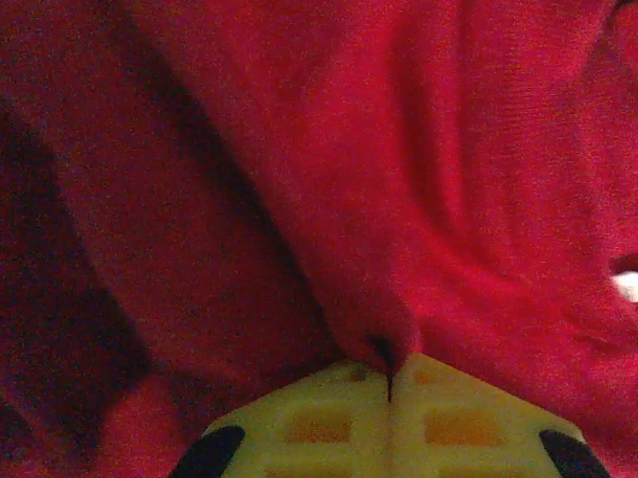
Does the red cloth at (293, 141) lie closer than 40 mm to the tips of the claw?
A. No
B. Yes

A. No

